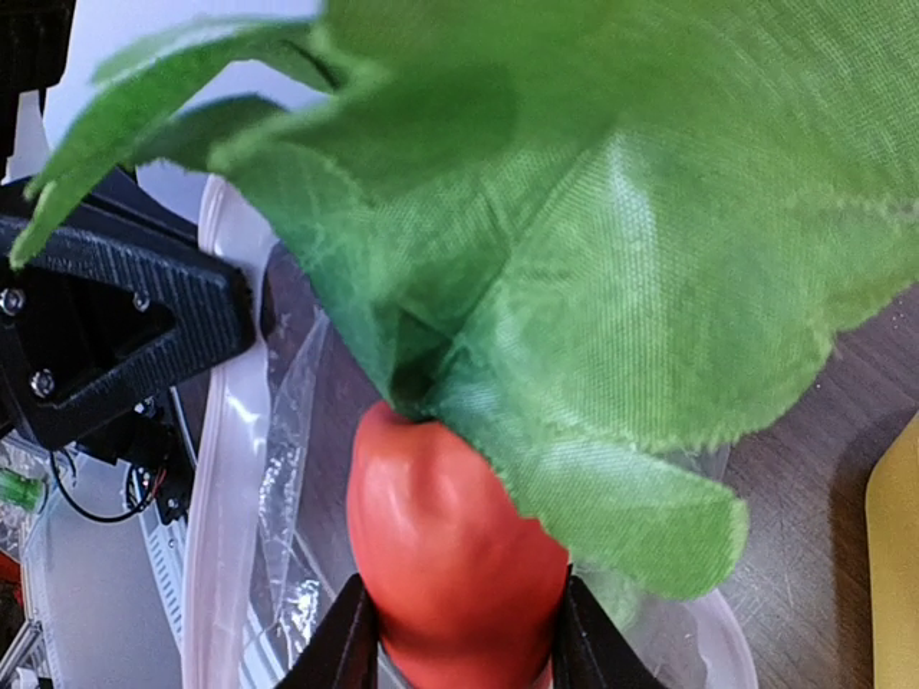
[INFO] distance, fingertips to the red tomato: 0.03 meters
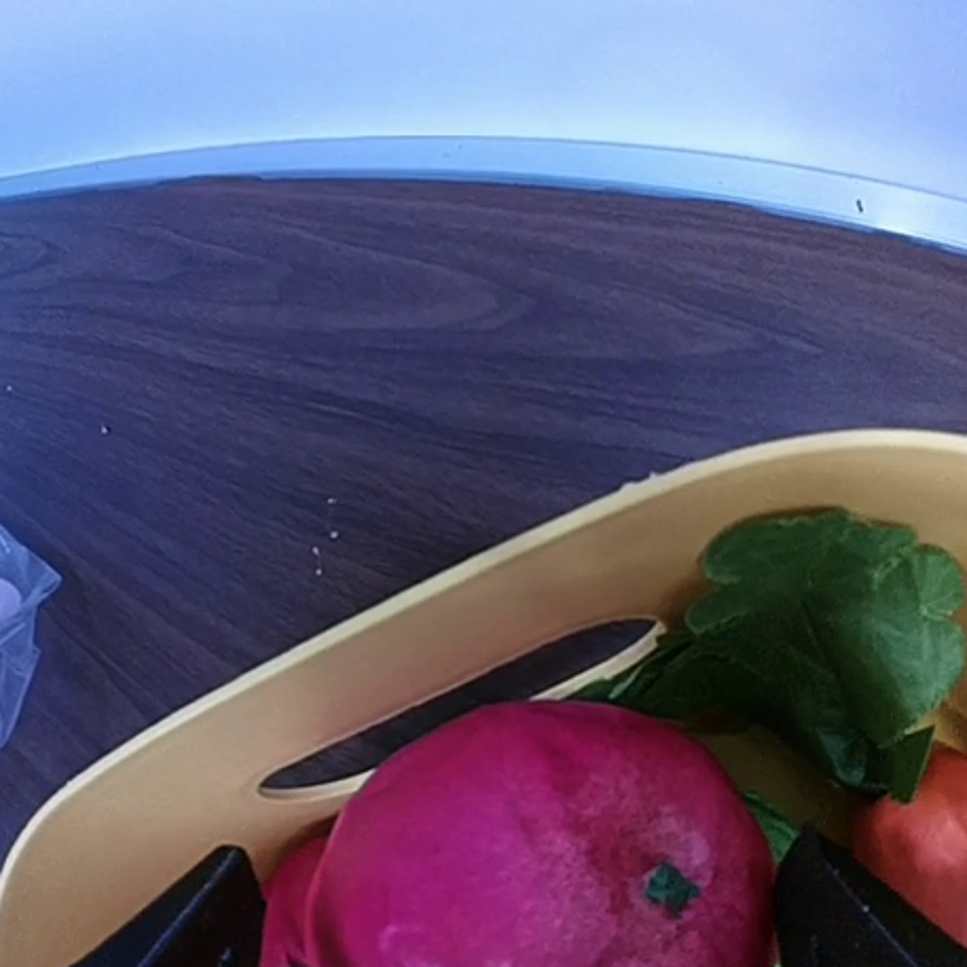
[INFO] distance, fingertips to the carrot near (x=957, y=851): 0.09 meters
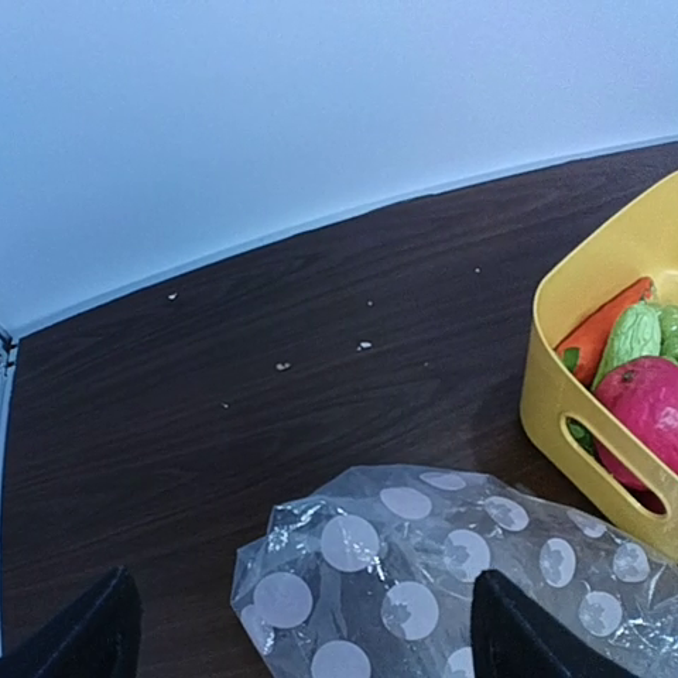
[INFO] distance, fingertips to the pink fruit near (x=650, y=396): 0.22 meters
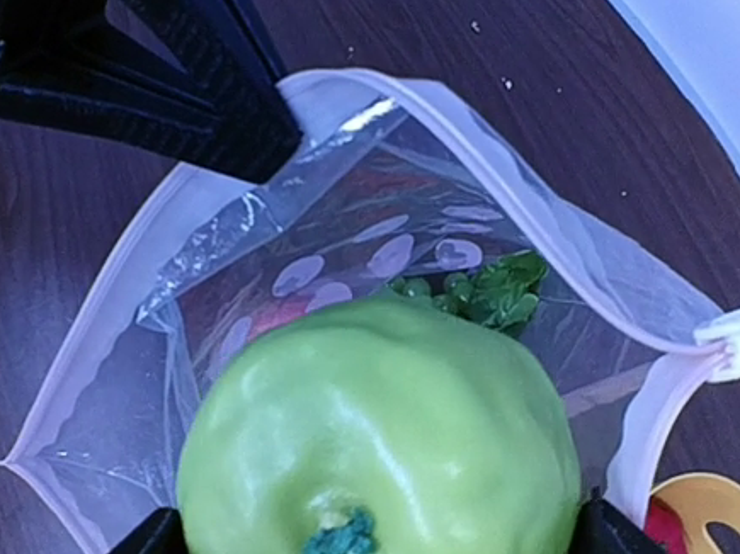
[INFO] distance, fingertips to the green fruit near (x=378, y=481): 0.03 meters
